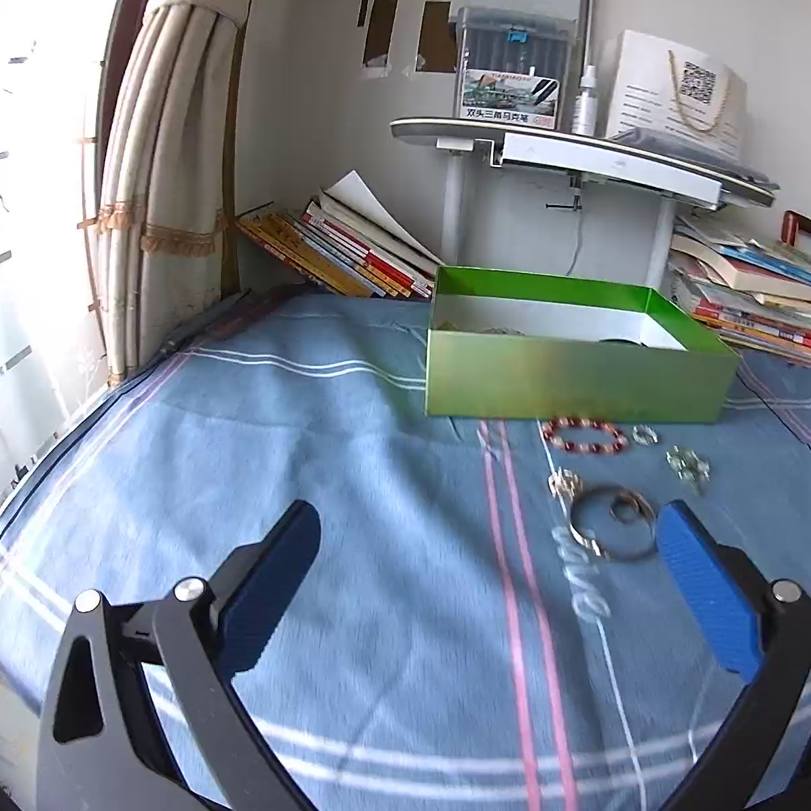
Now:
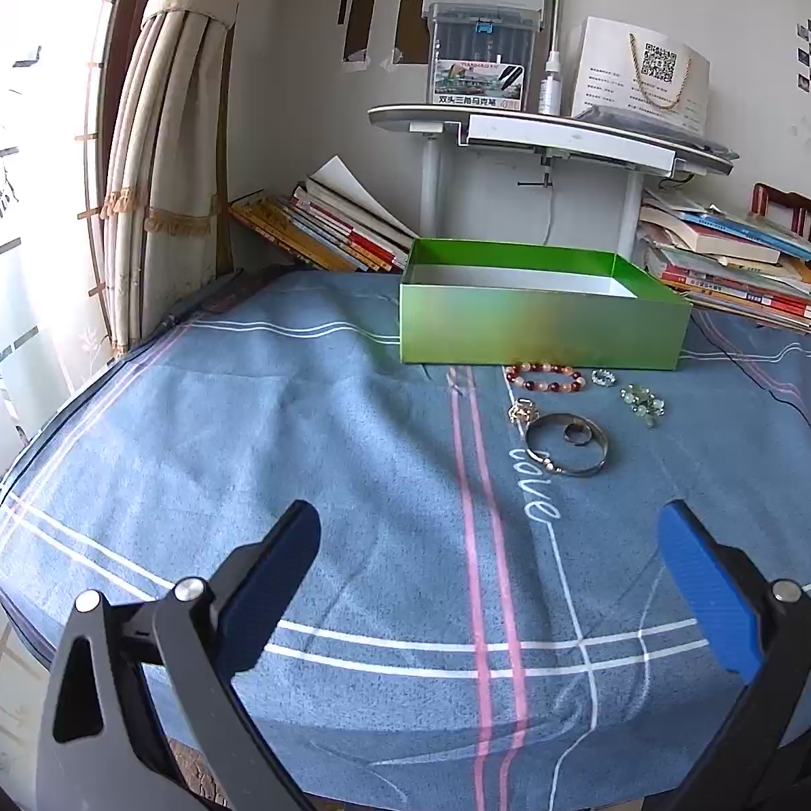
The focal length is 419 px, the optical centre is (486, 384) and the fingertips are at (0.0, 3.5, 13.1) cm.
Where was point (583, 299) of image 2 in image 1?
[630, 352]
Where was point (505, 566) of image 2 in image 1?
[554, 675]
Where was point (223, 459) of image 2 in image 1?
[229, 533]
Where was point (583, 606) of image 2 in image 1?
[635, 712]
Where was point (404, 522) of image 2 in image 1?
[441, 625]
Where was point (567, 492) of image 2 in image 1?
[616, 582]
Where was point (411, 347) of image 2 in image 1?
[439, 399]
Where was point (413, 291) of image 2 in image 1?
[443, 338]
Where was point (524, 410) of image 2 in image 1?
[568, 483]
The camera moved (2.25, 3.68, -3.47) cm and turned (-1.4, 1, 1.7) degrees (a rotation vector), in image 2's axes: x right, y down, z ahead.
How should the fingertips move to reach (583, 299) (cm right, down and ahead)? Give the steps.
Same point in image 1: (630, 352)
Lens distortion: small
Corrected for the turn = (630, 352) rotated by (1.4, -1, -1.7) degrees = (621, 338)
Disparity in y = 338 − 299 = 39 px
Pixels from centre = 338 − 384 = -46 px
Depth = (focal length × move down − pixels from centre × move ahead) / disparity = (419 × 3.68 − (-46) × (-3.47)) / 39 = (1541.92 − 159.62) / 39 = 1382.3 / 39 = 35.4 cm
Right of the camera ≈ 8.5 cm
Down from the camera ≈ -7.4 cm
From the fingertips = (right, down, depth) − fingertips = (8.5, -7.4, 35.4) − (0.0, 3.5, 13.1) = (8.5, -10.9, 22.3) cm
Between the fingers? no
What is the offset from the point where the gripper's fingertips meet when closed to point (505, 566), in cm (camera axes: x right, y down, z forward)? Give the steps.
Same point in image 1: (554, 675)
Lens distortion: too large to triangulate
Depth ≈ 19.2 cm
Right of the camera ≈ 0.9 cm
Down from the camera ≈ 8.9 cm
From the fingertips = (right, down, depth) − fingertips = (0.9, 8.9, 19.2) − (0.0, 3.5, 13.1) = (0.9, 5.4, 6.1) cm
Between the fingers? no
